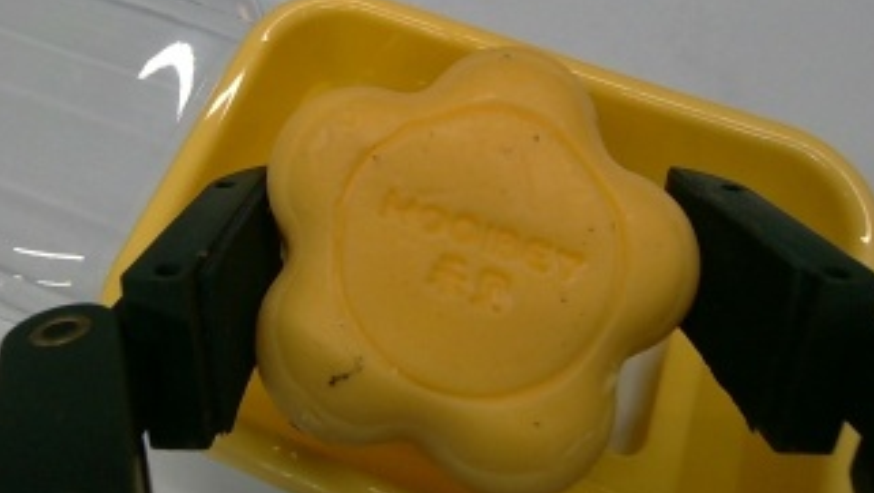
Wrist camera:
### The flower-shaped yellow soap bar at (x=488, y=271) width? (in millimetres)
54 millimetres wide.

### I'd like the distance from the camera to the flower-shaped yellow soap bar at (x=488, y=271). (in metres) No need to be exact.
Somewhere near 0.07 metres.

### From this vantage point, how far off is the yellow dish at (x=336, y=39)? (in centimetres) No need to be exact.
13 centimetres.

